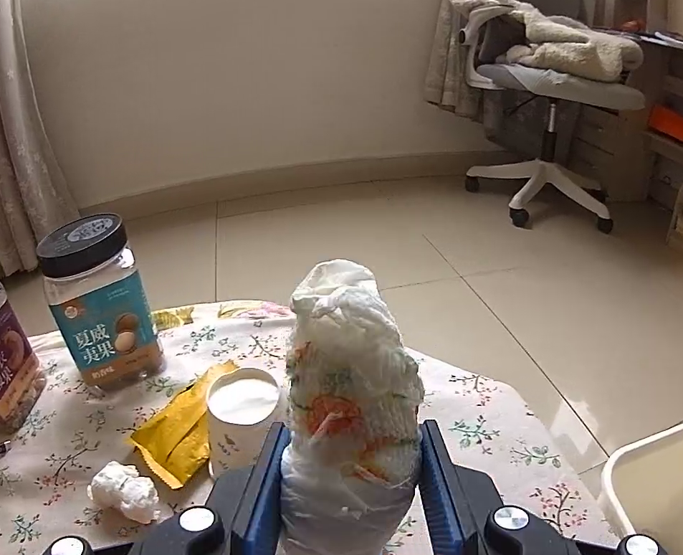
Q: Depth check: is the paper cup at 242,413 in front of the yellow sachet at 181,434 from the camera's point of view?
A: Yep
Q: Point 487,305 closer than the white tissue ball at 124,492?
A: Nope
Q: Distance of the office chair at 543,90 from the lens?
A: Roughly 107.0 centimetres from the viewpoint.
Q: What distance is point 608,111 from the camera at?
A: I'd say 142.6 centimetres.
